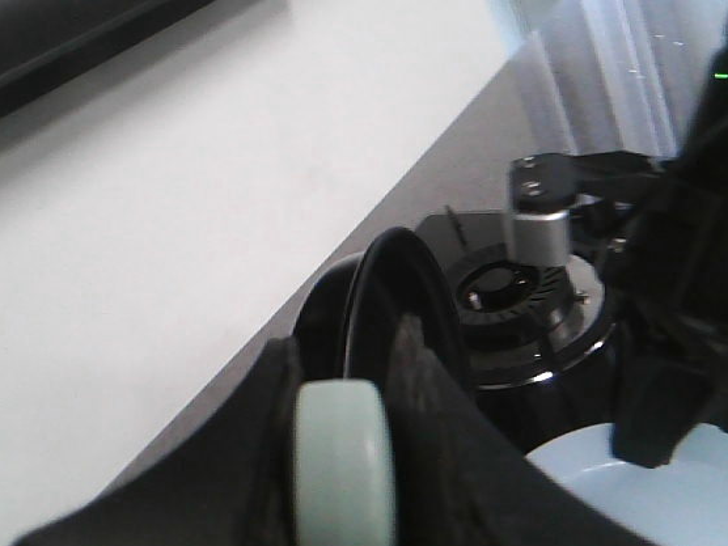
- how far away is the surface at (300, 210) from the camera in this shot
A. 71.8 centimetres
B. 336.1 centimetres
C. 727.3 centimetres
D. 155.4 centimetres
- A
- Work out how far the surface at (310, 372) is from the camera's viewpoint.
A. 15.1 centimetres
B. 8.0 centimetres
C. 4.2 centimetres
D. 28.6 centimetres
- A
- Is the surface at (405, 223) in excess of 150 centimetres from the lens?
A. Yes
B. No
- B
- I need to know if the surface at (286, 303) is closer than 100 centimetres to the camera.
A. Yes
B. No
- A
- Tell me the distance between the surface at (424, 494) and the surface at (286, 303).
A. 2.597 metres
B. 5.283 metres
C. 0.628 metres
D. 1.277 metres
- C
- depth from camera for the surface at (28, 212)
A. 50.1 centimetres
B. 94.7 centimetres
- A
